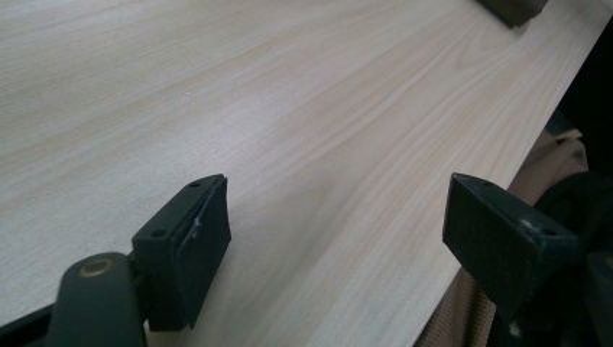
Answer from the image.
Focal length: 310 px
What's the range from the camera to the surface at x=33, y=65?
(A) 23.8 centimetres
(B) 11.7 centimetres
(C) 48.7 centimetres
(D) 5.7 centimetres
Answer: (B) 11.7 centimetres
the surface at x=285, y=126 or the surface at x=184, y=221 nearer to camera
(A) the surface at x=184, y=221
(B) the surface at x=285, y=126
Answer: (A) the surface at x=184, y=221
The surface at x=226, y=71 or the surface at x=463, y=130: which one is nearer the camera?
(A) the surface at x=463, y=130
(B) the surface at x=226, y=71
Answer: (B) the surface at x=226, y=71
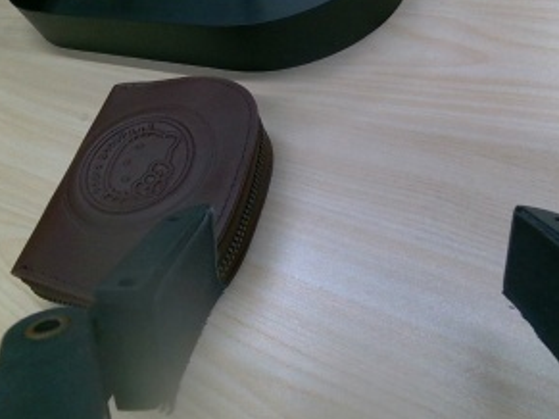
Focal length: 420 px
What's the range from the camera to the surface at x=148, y=262?
(A) 4.2 centimetres
(B) 7.4 centimetres
Answer: (B) 7.4 centimetres
the surface at x=456, y=346 or the surface at x=227, y=47 nearer to camera
(A) the surface at x=456, y=346
(B) the surface at x=227, y=47
Answer: (A) the surface at x=456, y=346
The surface at x=260, y=346 or the surface at x=312, y=193: which one is nearer the camera?
(A) the surface at x=260, y=346
(B) the surface at x=312, y=193
Answer: (A) the surface at x=260, y=346
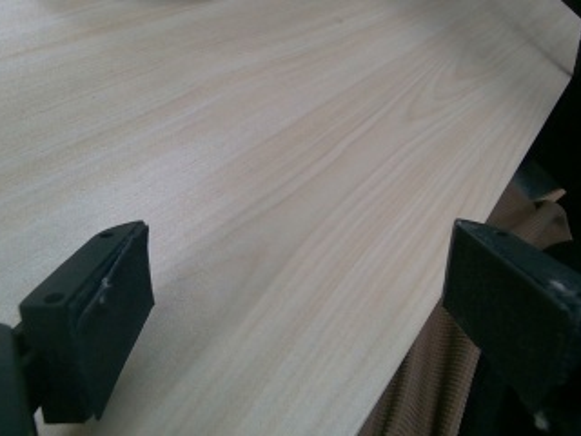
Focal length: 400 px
What's the range from the camera to the surface at x=158, y=166?
(A) 15.3 centimetres
(B) 24.1 centimetres
(C) 60.0 centimetres
(D) 38.0 centimetres
Answer: (A) 15.3 centimetres
the surface at x=187, y=291 or the surface at x=574, y=253 nearer to camera
(A) the surface at x=187, y=291
(B) the surface at x=574, y=253
Answer: (A) the surface at x=187, y=291
The surface at x=62, y=148 or the surface at x=269, y=171: which one is nearer the camera?
(A) the surface at x=62, y=148
(B) the surface at x=269, y=171
Answer: (A) the surface at x=62, y=148
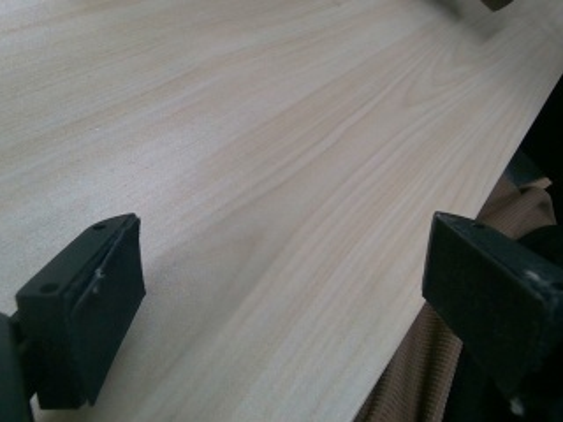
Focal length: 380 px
What's the range from the camera to the surface at x=488, y=51?
(A) 32.5 centimetres
(B) 150.2 centimetres
(C) 322.8 centimetres
(D) 69.9 centimetres
Answer: (A) 32.5 centimetres
the surface at x=4, y=197 or the surface at x=264, y=146 nearer to camera
(A) the surface at x=264, y=146
(B) the surface at x=4, y=197
Answer: (B) the surface at x=4, y=197
The surface at x=358, y=268 or the surface at x=275, y=382: which one is nearer the camera?
(A) the surface at x=358, y=268
(B) the surface at x=275, y=382
Answer: (B) the surface at x=275, y=382
